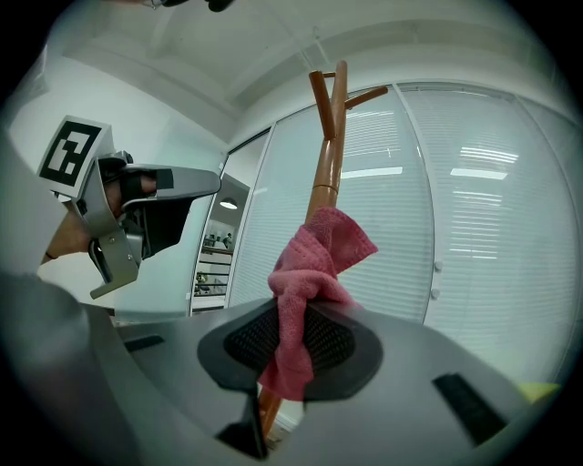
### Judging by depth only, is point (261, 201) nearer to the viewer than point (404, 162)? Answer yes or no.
No.

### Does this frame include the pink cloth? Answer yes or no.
Yes.

